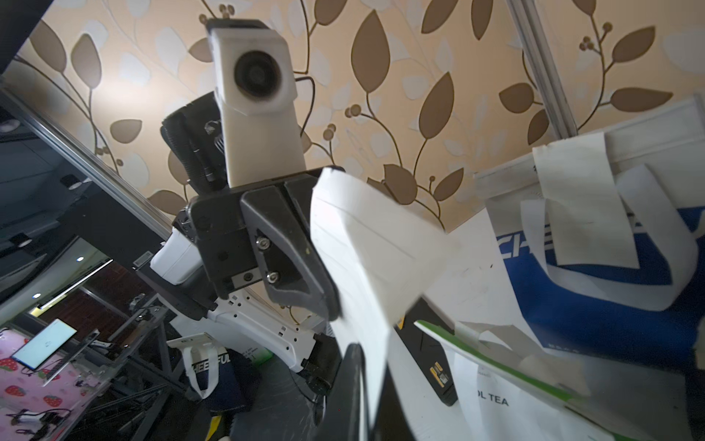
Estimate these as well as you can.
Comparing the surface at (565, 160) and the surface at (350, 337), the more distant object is the surface at (565, 160).
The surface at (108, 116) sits 59.6 cm from the camera.
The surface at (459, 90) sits 64.4 cm from the camera.
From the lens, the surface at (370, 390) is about 6.7 cm away.
